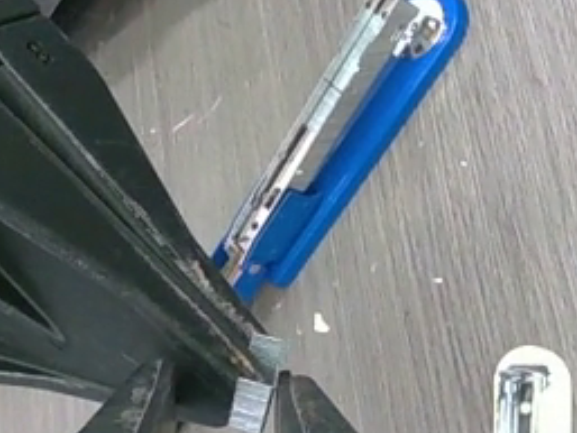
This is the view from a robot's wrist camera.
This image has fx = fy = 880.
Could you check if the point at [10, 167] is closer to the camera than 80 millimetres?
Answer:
Nope
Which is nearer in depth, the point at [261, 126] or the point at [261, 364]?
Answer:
The point at [261, 364]
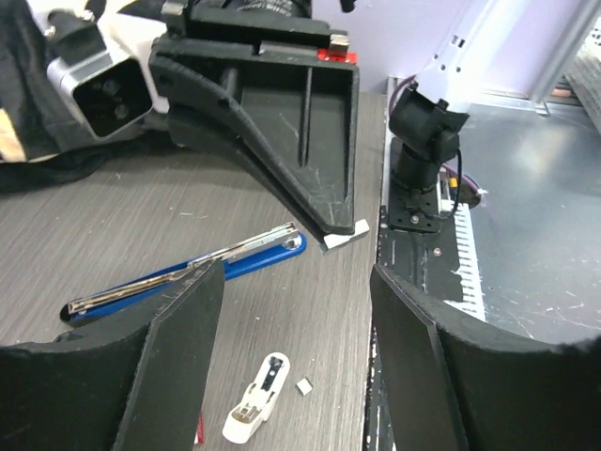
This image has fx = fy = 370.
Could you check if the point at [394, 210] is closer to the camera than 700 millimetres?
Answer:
Yep
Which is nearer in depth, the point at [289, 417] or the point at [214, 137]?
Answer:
The point at [214, 137]
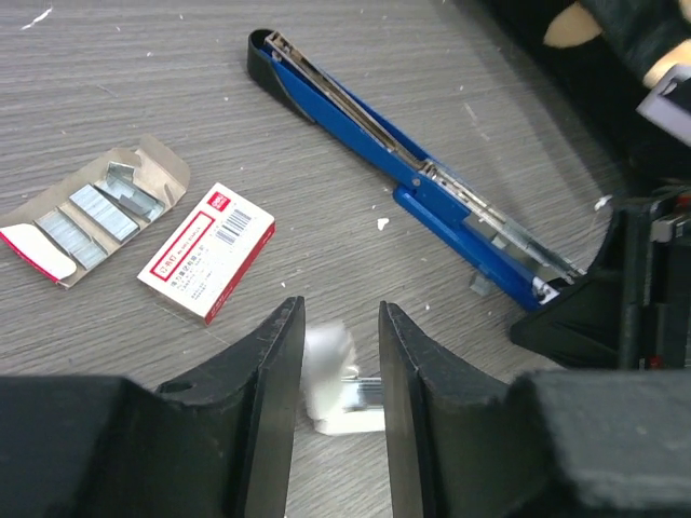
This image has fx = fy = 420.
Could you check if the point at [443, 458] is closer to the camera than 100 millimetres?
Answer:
Yep
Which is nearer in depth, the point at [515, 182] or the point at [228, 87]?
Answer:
The point at [228, 87]
